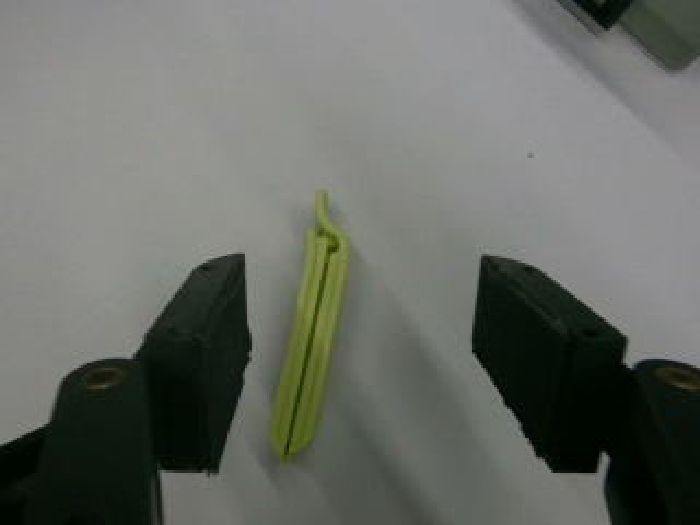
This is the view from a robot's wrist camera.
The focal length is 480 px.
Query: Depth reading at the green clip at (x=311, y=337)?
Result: Around 12.0 centimetres.
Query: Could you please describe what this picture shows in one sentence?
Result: A slim yellow-green plastic clip lies on a plain pale surface between two dark gripper fingers, with part of a grey-green object in the top right corner.
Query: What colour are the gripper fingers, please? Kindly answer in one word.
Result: Black
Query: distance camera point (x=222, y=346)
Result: Around 7.5 centimetres.
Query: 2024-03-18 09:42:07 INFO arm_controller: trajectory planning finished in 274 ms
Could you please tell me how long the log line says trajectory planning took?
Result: 274 ms
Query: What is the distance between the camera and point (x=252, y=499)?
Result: Around 11.2 centimetres.
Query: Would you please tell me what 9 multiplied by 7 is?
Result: It's 63.
